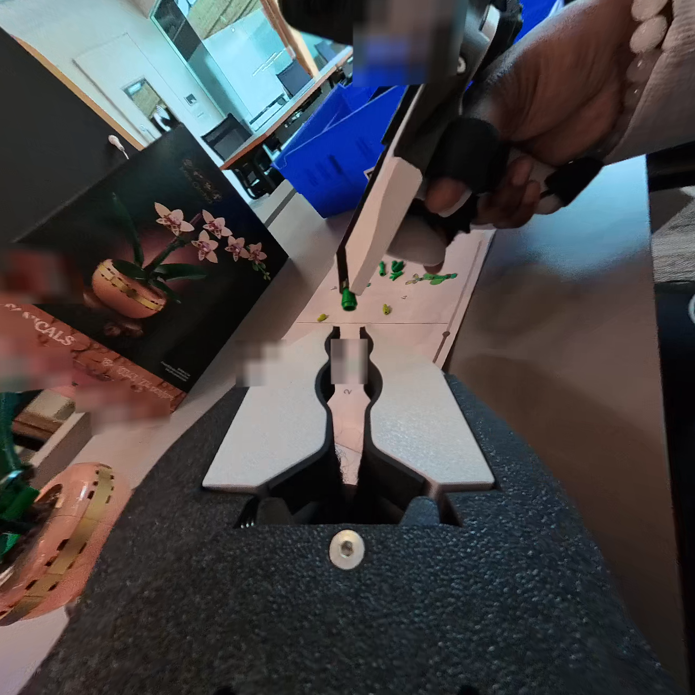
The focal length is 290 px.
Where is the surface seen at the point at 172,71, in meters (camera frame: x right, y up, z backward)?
(-2.516, 3.954, -4.182)

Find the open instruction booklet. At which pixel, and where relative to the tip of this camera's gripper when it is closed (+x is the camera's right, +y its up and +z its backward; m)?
[413,300], offset (0.052, 0.027, -0.083)

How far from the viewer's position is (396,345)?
0.360 ft

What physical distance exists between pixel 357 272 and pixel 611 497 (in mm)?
128

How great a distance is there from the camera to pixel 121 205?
0.283 metres

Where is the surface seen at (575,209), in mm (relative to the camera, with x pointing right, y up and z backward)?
(155, 94, -198)

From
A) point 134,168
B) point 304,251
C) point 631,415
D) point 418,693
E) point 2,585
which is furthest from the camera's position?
point 304,251

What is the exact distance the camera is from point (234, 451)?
7.1 cm

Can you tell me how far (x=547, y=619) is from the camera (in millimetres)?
42

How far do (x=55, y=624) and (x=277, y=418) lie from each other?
0.306m

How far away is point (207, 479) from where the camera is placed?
0.214 ft

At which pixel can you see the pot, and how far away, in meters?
(56, 534), 0.157 meters

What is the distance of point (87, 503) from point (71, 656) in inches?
6.93

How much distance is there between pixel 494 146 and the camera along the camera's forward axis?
0.124 metres

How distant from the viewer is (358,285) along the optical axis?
0.435 ft

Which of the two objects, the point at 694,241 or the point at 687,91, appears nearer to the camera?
the point at 687,91

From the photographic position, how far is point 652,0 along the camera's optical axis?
11.4 cm

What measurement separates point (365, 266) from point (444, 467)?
0.089 m

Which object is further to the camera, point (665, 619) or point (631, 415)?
point (631, 415)
